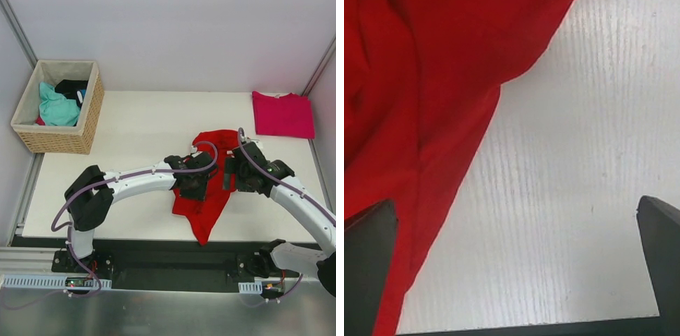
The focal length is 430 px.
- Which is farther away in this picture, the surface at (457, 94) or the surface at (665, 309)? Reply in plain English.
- The surface at (457, 94) is more distant.
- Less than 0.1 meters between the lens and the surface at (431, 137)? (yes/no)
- no
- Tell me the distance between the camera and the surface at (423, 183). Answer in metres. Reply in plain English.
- It's 0.264 meters away.
